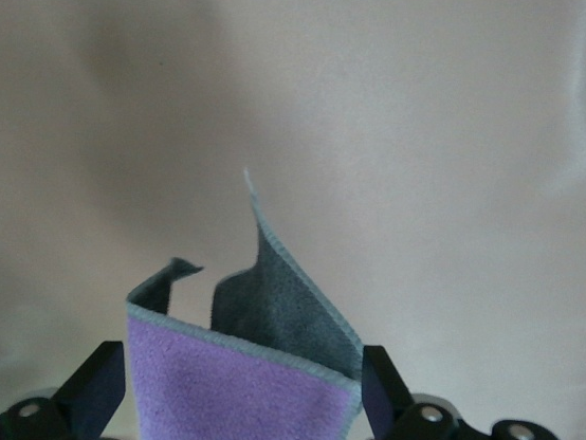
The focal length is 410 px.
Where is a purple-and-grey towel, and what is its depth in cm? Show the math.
Location: (260, 387)
Edges: (128, 326), (350, 326)
Size in pixels = 350 − 128 = 222 px
Real size ≈ 10.1 cm
Distance = focal length × real size / size in pixels = 410 × 10.1 / 222 = 18.7 cm
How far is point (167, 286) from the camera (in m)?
0.279
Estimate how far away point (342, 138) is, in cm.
44.1
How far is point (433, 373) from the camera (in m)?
0.700
